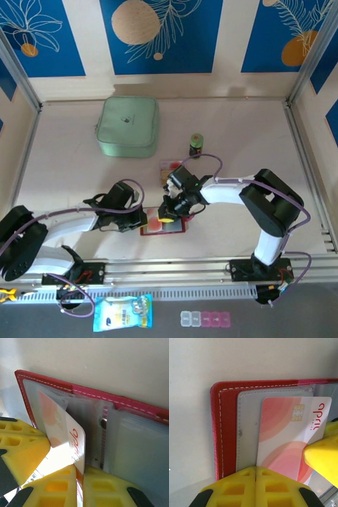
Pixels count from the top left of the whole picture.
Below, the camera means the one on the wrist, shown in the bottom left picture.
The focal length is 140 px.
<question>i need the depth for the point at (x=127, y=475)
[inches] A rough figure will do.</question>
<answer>Approx. 3in.</answer>
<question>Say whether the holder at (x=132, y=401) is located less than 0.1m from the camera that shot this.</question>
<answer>Yes.</answer>
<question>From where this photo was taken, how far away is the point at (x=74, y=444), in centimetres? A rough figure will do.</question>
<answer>Approx. 8cm.</answer>
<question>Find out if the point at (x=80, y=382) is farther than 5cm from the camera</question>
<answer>Yes.</answer>
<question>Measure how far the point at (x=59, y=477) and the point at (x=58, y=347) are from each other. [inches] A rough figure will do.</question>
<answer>Approx. 3in.</answer>
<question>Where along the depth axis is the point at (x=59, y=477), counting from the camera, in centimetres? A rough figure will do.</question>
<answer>Approx. 7cm.</answer>
